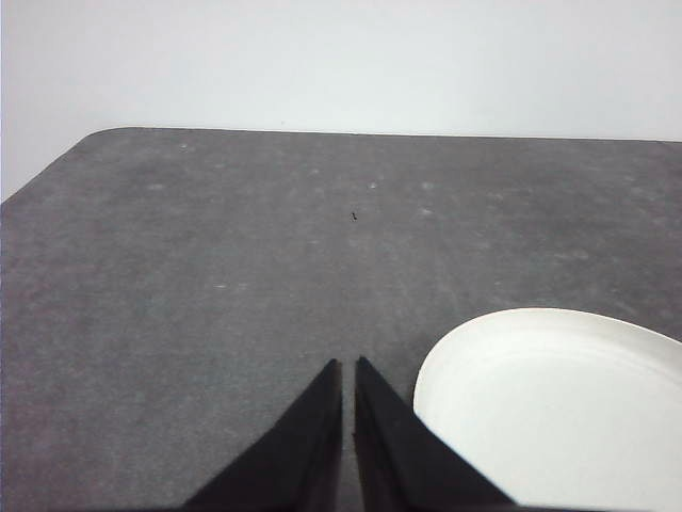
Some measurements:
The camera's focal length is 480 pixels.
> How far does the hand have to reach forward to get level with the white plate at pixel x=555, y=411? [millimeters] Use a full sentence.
The remaining forward travel before the fingers are even with the white plate at pixel x=555, y=411 is 128 millimeters.
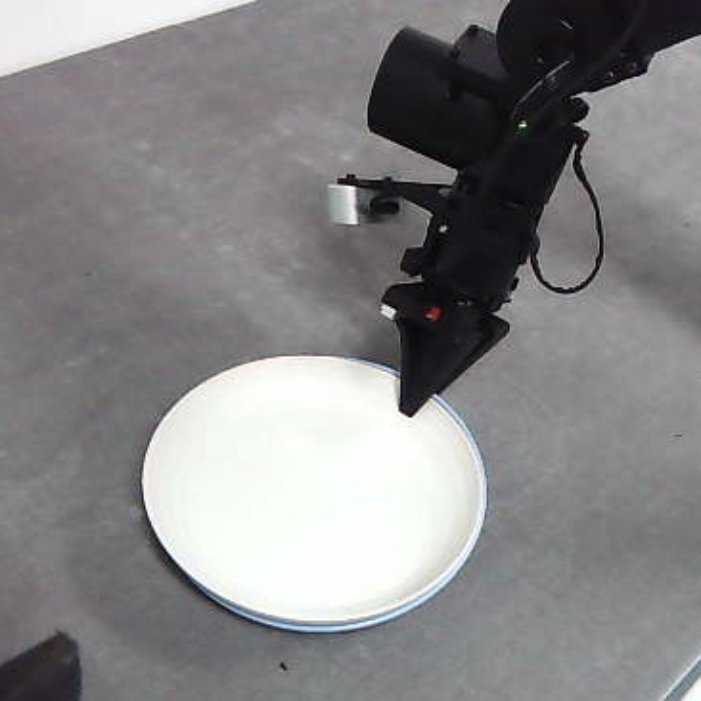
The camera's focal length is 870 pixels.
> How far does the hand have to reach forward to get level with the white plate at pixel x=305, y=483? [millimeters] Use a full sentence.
The remaining forward travel before the fingers are even with the white plate at pixel x=305, y=483 is 403 millimeters.
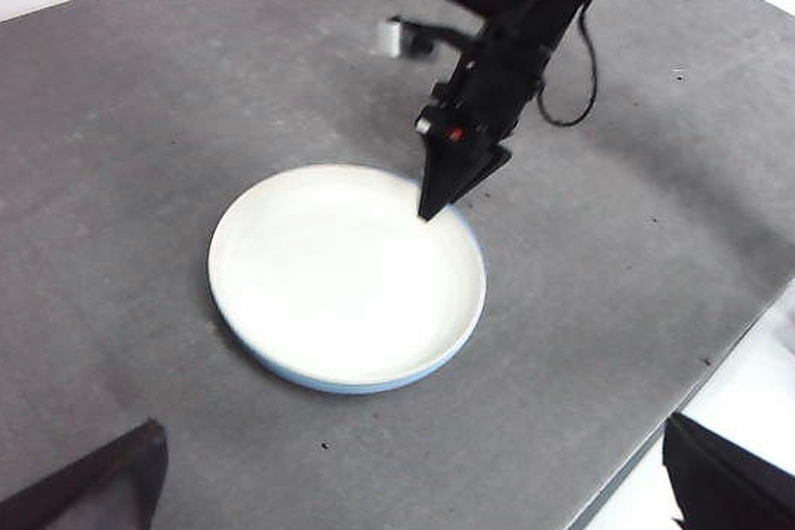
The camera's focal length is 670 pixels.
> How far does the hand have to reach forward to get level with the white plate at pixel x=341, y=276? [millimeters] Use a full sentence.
The remaining forward travel before the fingers are even with the white plate at pixel x=341, y=276 is 405 millimeters.
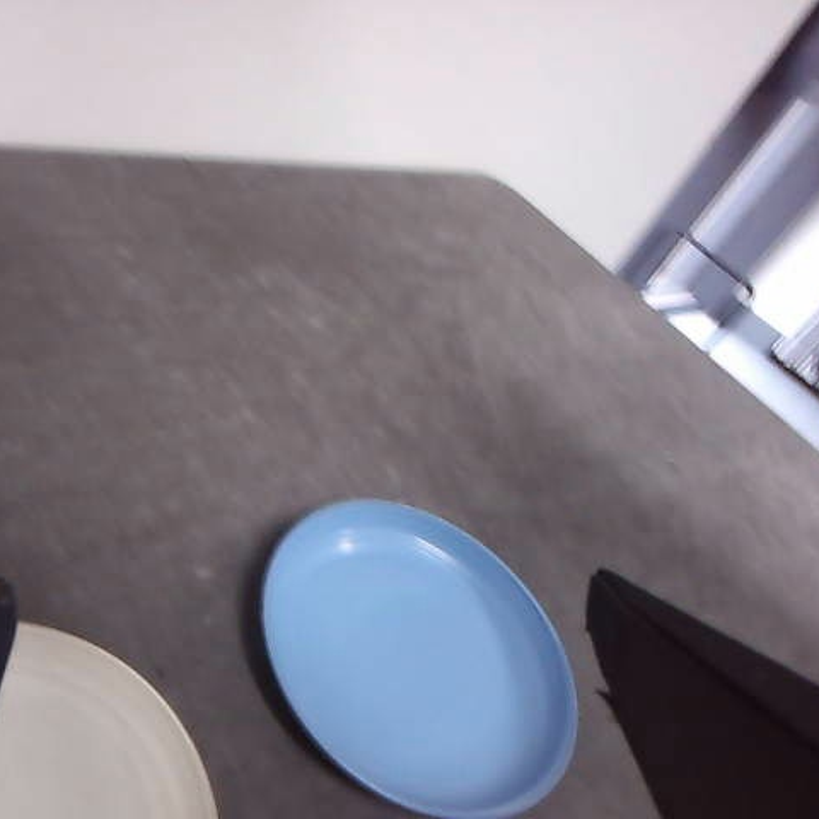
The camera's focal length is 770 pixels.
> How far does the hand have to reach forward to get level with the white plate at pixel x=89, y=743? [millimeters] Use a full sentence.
The remaining forward travel before the fingers are even with the white plate at pixel x=89, y=743 is 183 millimeters.
